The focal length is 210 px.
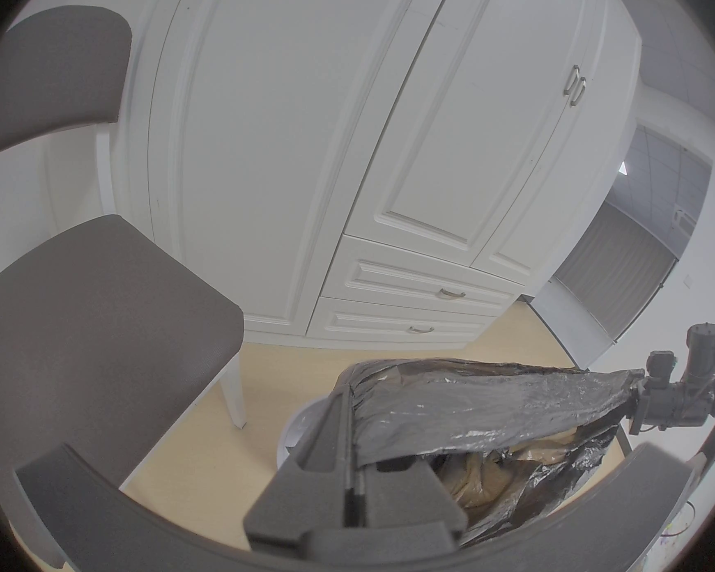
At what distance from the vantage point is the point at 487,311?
0.78m

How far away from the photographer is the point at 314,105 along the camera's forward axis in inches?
10.38

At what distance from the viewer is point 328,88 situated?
24.9 centimetres

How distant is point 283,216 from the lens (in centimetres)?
38.2

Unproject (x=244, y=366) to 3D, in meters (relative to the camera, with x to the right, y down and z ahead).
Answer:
(-0.336, 0.245, 0.569)

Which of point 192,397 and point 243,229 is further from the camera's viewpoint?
point 243,229

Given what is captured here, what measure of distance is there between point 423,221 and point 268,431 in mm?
647

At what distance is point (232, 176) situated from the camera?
30.8 cm

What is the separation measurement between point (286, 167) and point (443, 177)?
30.9 cm

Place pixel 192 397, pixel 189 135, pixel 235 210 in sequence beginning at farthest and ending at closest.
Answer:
pixel 235 210, pixel 189 135, pixel 192 397

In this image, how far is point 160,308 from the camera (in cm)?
16.7

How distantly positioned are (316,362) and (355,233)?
45.9 centimetres

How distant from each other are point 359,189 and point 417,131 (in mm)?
153

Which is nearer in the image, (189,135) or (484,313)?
(189,135)

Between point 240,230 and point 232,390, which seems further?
point 240,230

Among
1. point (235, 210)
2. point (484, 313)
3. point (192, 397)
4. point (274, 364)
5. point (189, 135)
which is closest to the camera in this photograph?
point (192, 397)

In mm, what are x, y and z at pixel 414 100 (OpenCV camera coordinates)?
(100, -314, 280)

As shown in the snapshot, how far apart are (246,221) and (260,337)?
15.25 inches

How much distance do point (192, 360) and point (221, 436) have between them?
0.44m

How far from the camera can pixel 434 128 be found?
31.8 cm

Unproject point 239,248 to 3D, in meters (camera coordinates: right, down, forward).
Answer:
(-0.247, -0.077, 0.405)

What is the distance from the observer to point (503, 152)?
0.36 m

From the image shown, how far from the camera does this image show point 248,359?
1.942 ft
